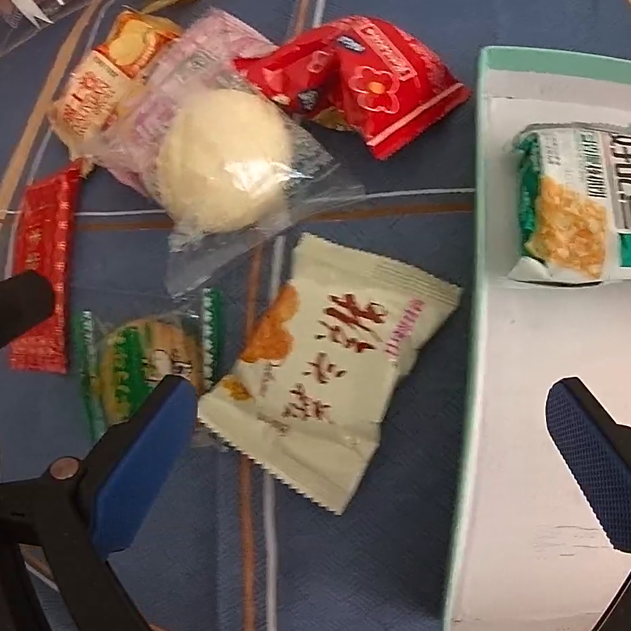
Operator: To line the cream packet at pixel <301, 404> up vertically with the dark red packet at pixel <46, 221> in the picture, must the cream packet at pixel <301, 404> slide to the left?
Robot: Yes
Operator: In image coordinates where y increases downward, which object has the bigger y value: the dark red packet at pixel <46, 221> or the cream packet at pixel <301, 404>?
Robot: The cream packet
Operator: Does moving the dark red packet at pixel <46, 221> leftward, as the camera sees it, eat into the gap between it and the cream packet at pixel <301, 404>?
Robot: No
